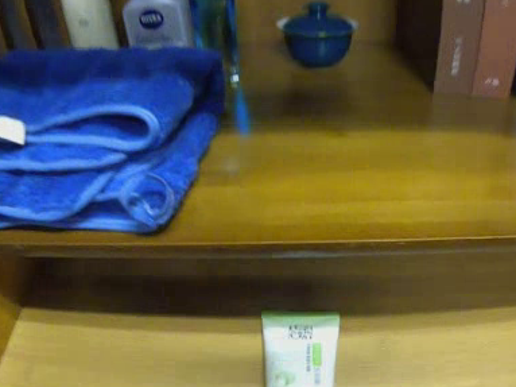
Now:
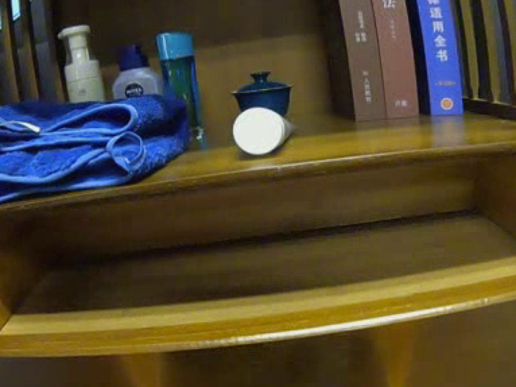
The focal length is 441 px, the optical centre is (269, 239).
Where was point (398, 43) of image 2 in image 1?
[507, 12]
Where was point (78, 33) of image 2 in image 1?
out of view
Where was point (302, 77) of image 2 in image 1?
[366, 3]
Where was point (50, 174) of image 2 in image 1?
[46, 211]
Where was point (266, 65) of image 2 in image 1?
out of view
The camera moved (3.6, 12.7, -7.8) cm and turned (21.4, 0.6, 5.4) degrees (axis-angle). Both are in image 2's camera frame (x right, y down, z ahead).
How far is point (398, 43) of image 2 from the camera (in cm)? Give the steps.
Same point in image 1: (507, 12)
Lens distortion: too large to triangulate
Depth ≈ 40.9 cm
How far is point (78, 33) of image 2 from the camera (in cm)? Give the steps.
Same point in image 1: out of view, so can't triangulate
Depth ≈ 43.4 cm
